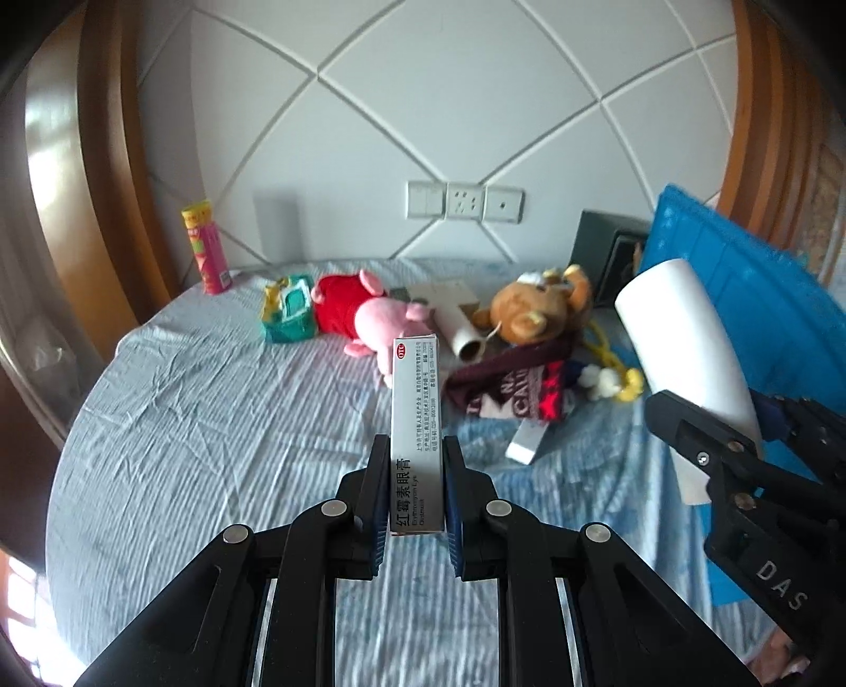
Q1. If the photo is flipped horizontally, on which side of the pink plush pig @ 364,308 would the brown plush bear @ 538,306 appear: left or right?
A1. left

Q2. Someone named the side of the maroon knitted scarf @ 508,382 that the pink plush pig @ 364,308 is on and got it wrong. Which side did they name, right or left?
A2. right

